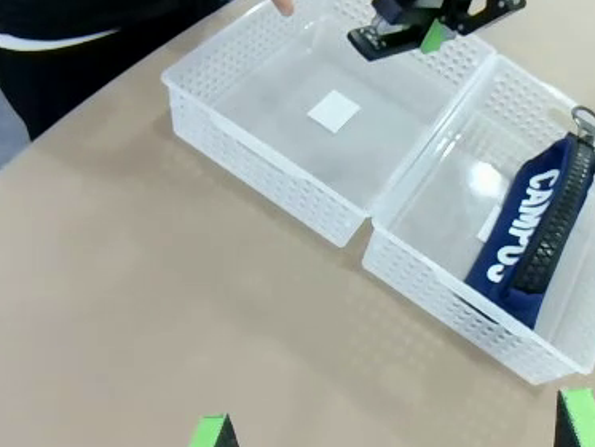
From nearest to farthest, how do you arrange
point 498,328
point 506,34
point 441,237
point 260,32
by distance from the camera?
point 498,328 → point 441,237 → point 260,32 → point 506,34

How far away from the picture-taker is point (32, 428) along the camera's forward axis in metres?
0.378

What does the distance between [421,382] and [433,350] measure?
3.1 centimetres

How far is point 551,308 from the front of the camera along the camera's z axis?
51.8cm

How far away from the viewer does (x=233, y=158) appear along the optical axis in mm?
502

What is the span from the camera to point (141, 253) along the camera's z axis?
18.44 inches

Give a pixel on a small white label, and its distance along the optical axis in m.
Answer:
[334, 109], 0.589 m

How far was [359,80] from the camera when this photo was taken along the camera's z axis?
62.0 centimetres

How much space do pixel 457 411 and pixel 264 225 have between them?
22.8cm

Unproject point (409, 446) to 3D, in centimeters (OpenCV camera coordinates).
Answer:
(8.6, 17.5, 42.5)

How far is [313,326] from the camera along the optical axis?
46.4cm

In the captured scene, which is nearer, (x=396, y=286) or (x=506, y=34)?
(x=396, y=286)

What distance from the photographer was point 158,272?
1.519 ft

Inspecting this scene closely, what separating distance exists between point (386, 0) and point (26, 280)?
0.367m

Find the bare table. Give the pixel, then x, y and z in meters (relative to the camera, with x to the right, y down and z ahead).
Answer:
(69, 344), at (-0.177, 0.091, 0.417)

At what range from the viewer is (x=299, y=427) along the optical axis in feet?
1.376

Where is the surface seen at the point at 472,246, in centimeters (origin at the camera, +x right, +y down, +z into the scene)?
(16.7, 2.1, 53.4)

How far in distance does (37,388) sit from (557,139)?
0.528 meters

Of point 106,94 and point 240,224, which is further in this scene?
point 106,94
